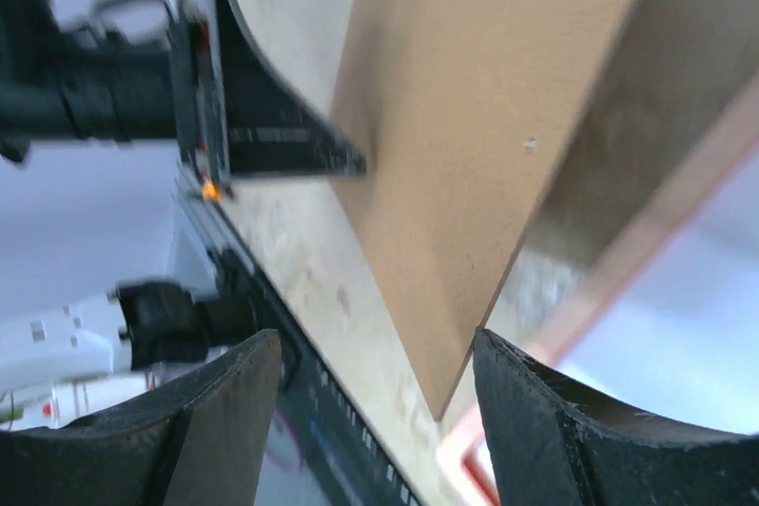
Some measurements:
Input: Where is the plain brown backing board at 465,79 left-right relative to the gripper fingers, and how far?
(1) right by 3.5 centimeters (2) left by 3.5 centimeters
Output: (1)
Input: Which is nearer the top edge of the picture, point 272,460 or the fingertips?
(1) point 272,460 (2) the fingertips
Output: (2)
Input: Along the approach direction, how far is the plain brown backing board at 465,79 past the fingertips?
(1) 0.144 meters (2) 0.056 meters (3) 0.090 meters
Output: (3)
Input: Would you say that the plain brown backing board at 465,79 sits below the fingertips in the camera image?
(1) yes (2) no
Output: (2)
